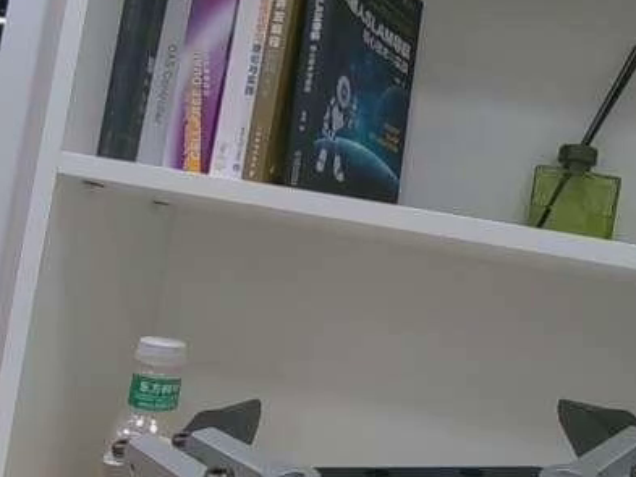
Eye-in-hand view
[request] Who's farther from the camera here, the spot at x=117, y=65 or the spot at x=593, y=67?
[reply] the spot at x=593, y=67
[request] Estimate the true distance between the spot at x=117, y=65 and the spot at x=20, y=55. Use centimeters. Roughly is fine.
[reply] 29cm
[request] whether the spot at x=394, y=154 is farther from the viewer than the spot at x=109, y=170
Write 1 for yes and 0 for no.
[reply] 1
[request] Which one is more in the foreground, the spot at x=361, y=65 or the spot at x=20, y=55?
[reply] the spot at x=361, y=65
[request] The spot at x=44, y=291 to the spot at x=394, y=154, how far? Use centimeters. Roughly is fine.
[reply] 36cm
